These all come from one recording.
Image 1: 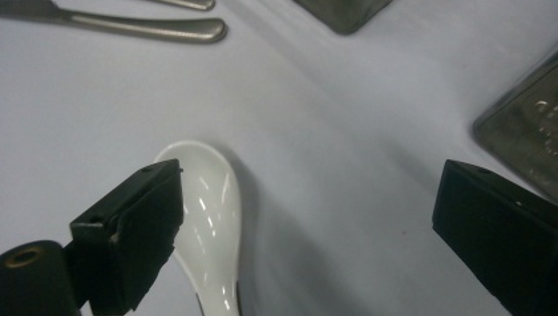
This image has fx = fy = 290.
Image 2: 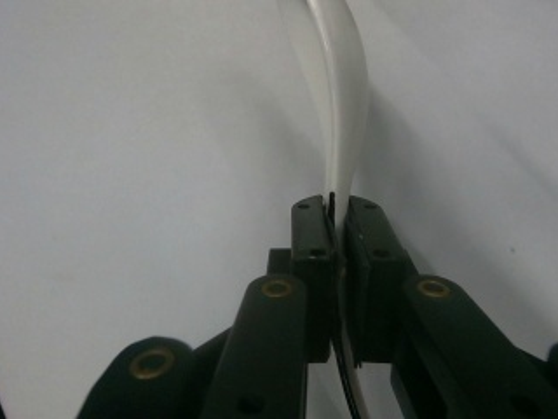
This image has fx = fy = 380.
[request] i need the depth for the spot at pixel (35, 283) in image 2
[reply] approx. 138 mm
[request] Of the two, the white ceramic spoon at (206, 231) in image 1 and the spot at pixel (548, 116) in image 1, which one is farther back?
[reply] the white ceramic spoon at (206, 231) in image 1
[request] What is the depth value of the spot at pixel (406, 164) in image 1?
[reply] approx. 146 mm
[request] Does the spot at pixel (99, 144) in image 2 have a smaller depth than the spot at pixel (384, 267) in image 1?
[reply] no
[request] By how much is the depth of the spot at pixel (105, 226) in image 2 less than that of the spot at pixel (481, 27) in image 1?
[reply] 31 mm
